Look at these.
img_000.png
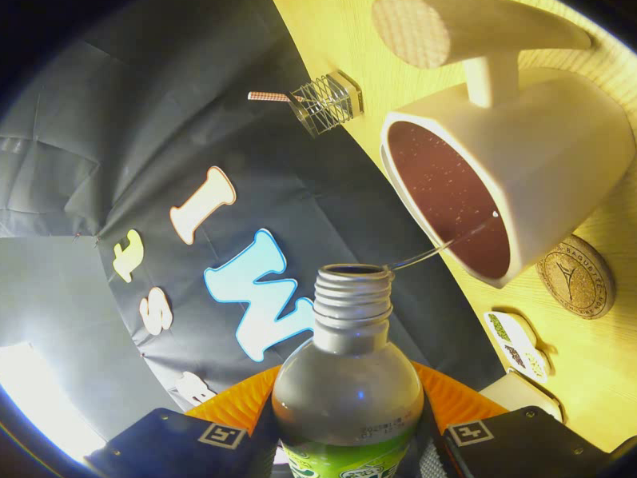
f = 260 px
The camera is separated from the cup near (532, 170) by 4.3 cm.
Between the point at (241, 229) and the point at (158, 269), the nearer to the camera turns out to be the point at (241, 229).
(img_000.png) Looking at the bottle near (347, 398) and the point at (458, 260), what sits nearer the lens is the bottle near (347, 398).
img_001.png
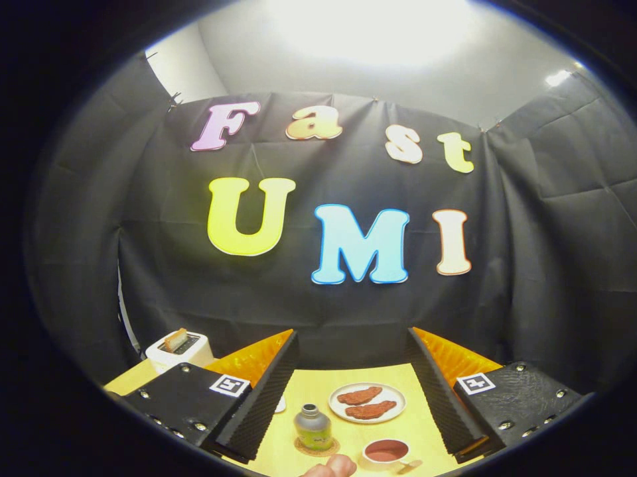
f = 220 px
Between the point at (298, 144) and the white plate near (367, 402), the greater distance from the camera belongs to the point at (298, 144).
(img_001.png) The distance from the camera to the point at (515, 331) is 53.0 cm.
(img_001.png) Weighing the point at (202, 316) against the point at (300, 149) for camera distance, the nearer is the point at (202, 316).
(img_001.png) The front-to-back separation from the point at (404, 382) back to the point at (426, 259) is 24.3 cm.
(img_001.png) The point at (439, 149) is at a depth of 82.3 cm.
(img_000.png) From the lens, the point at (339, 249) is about 64.9 cm away.
